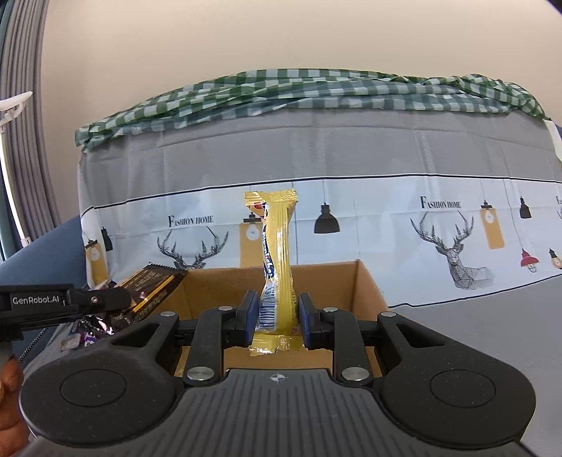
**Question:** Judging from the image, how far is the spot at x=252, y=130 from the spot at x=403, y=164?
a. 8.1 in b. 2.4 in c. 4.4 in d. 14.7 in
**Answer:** d. 14.7 in

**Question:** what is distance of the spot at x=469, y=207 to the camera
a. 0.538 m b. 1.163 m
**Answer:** a. 0.538 m

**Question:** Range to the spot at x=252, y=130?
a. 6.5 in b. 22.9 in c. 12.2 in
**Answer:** b. 22.9 in

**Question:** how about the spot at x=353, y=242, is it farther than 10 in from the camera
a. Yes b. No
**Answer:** a. Yes

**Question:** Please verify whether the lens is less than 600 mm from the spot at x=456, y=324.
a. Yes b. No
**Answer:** a. Yes

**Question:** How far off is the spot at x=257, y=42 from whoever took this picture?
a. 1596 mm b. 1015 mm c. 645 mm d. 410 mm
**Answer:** c. 645 mm

